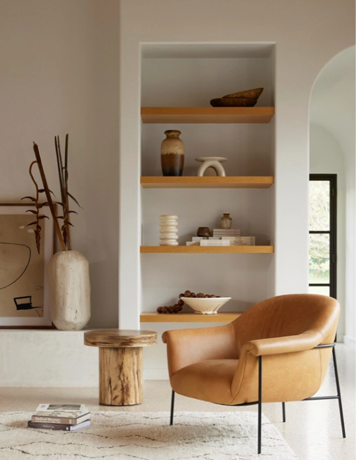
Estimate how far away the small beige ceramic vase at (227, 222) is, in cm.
557.4
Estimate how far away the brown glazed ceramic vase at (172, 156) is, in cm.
545.7
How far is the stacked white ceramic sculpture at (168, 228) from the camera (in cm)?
545.3
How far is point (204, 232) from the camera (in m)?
5.54
